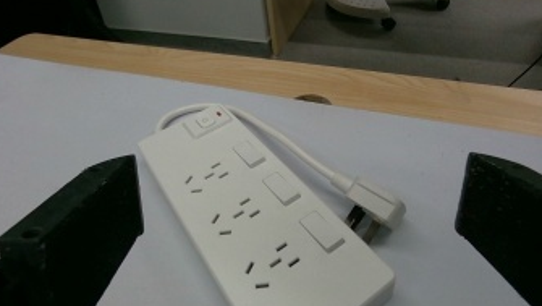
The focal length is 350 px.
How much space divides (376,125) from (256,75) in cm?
18.1

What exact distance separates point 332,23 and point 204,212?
1.757m

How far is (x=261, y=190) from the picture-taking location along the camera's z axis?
9.90 inches

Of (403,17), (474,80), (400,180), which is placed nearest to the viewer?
(400,180)

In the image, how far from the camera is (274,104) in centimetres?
35.9

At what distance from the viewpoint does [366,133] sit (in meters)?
0.316

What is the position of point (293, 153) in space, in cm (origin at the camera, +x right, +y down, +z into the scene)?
(2.0, 0.0, 30.6)

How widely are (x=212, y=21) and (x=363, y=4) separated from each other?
2.496 feet

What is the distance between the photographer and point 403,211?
22.8 centimetres

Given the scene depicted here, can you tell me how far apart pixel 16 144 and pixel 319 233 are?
1.088 ft

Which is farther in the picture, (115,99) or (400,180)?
(115,99)

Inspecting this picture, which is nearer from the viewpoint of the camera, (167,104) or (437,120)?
(437,120)

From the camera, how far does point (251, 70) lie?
0.450 meters

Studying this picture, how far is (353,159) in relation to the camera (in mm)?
296

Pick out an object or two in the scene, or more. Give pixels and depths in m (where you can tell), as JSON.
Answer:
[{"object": "power strip", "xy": [266, 233], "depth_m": 0.226}, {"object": "white plug", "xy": [371, 212], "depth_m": 0.226}, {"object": "cord", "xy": [290, 144]}]

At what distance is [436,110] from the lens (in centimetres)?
35.8

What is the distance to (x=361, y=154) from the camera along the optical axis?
0.981ft

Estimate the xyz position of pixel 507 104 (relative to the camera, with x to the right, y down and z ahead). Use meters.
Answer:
(0.239, -0.049, 0.354)
